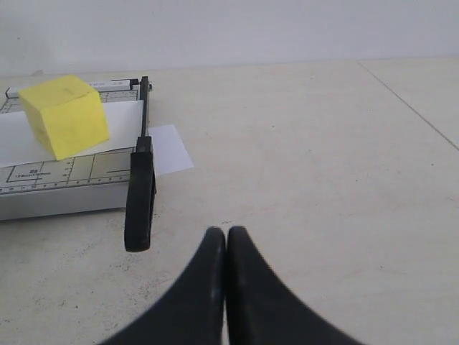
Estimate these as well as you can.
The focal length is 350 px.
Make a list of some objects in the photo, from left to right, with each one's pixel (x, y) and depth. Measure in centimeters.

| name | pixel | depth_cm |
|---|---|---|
| white paper sheet | [19, 146] | 39.9 |
| yellow cube | [65, 114] | 35.9 |
| paper cutter | [100, 181] | 35.2 |
| white paper sheet | [171, 155] | 45.0 |

